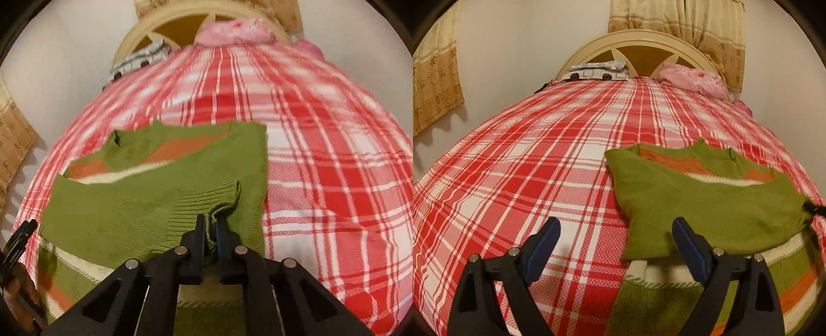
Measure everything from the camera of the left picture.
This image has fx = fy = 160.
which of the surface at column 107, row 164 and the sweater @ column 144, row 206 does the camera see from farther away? the surface at column 107, row 164
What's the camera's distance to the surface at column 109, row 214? about 6.8in
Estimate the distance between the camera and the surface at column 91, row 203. about 7.6in
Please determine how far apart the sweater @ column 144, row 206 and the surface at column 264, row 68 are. about 19.1in
